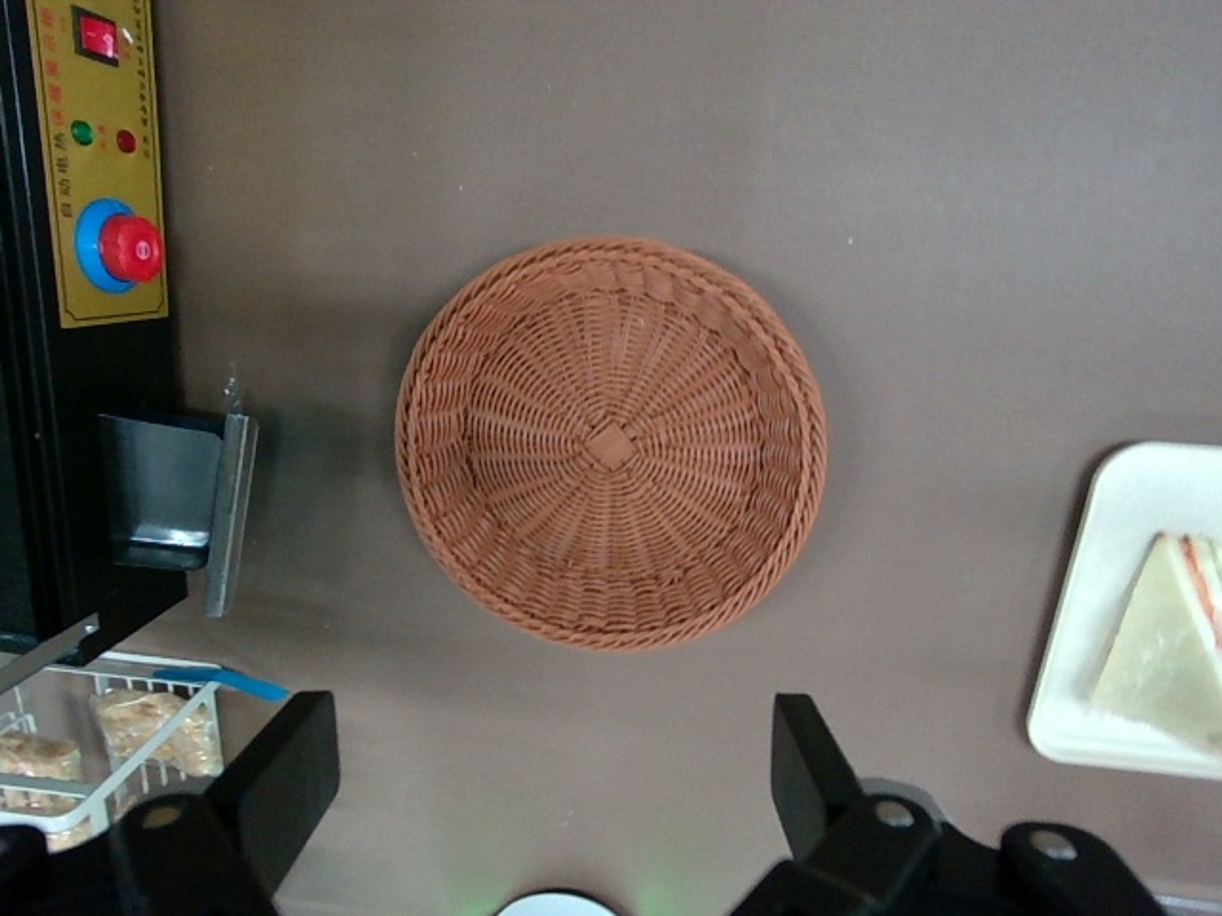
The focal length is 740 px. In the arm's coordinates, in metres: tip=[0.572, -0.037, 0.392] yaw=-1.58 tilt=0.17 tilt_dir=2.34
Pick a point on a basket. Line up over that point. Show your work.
Basket: at (613, 428)
Going straight down, the gripper lands at: (659, 392)
Gap right in the image ≈ -0.033 m
Gap up in the image ≈ -0.026 m
Image right, in the arm's axes = (cos(yaw), sin(yaw)) = (cos(-1.58), sin(-1.58)) = (-0.009, -1.000)
Image up, in the arm's axes = (-sin(yaw), cos(yaw)) = (1.000, -0.009)
Move = gap right × image right + gap up × image up = -0.033 × (-0.009, -1.000) + (-0.026) × (1.000, -0.009) = (-0.026, 0.033) m
New position = tip + move = (0.572, -0.037) + (-0.026, 0.033) = (0.546, -0.004) m
Length of the move = √((-0.026)² + 0.033²) = 0.042 m
Lined up already (within 0.02 m)? 0.042 ≥ 0.02, so no
